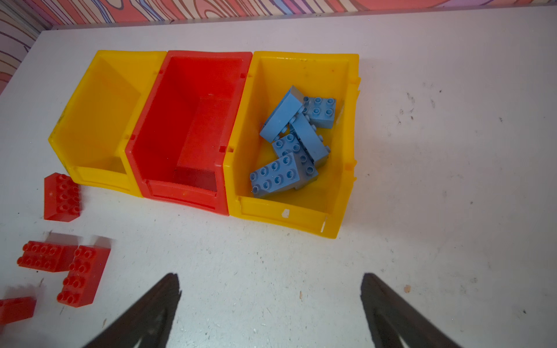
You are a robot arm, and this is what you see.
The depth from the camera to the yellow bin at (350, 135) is 18 cm.
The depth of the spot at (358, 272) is 21 cm.
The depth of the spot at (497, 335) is 18 cm.
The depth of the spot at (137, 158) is 23 cm.
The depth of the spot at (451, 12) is 30 cm.
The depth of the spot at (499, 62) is 26 cm.
